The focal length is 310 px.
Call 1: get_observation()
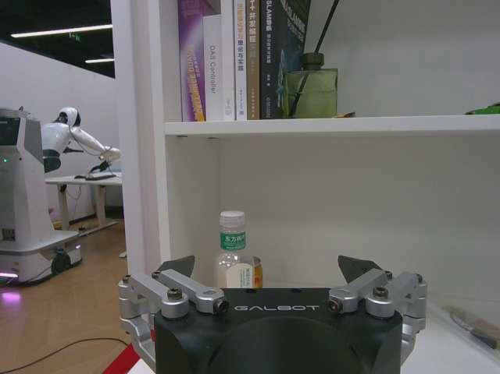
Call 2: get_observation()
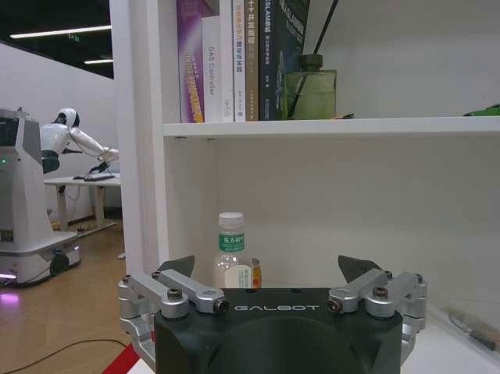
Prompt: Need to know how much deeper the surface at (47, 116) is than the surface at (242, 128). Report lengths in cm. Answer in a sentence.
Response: Relative to the surface at (242, 128), the surface at (47, 116) is further back by 342.3 cm.

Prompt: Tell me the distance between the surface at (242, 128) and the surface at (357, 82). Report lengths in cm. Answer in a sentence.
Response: The straight-line distance between the surface at (242, 128) and the surface at (357, 82) is 31.1 cm.

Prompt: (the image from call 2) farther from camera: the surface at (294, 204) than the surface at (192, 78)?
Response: yep

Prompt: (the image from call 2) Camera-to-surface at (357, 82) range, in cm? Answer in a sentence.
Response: The camera sees the surface at (357, 82) at a depth of 61.1 cm.

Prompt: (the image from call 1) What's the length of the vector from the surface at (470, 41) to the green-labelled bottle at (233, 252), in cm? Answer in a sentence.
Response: The straight-line distance between the surface at (470, 41) and the green-labelled bottle at (233, 252) is 57.3 cm.

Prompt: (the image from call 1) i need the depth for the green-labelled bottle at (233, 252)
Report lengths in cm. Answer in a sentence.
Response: The scene depth at the green-labelled bottle at (233, 252) is 48.6 cm.

